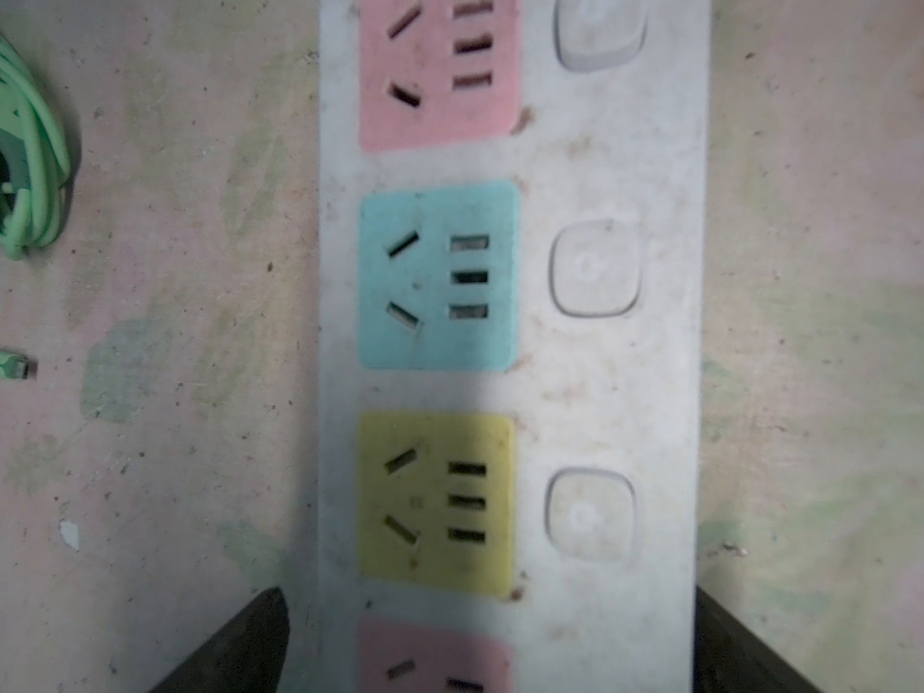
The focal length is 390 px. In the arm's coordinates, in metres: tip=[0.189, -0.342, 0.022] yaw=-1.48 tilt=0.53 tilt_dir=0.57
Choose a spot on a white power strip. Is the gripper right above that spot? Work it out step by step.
White power strip: at (507, 528)
Spot straight below the gripper: (471, 604)
Error right in the image ~ 0.011 m
Error up in the image ~ 0.024 m
Image right, in the arm's axes = (cos(yaw), sin(yaw)) = (cos(-1.48), sin(-1.48)) = (0.091, -0.996)
Image up, in the arm's axes = (-sin(yaw), cos(yaw)) = (0.996, 0.091)
Move = error right * image right + error up * image up = 0.011 * (0.091, -0.996) + 0.024 * (0.996, 0.091) = (0.025, -0.009) m
Goal = tip + move = (0.189, -0.342) + (0.025, -0.009) = (0.214, -0.351) m
Length of the move = sqrt(0.025**2 + (-0.009)**2) = 0.027 m
Lined up (within 0.02 m)? 0.027 >= 0.02, so no
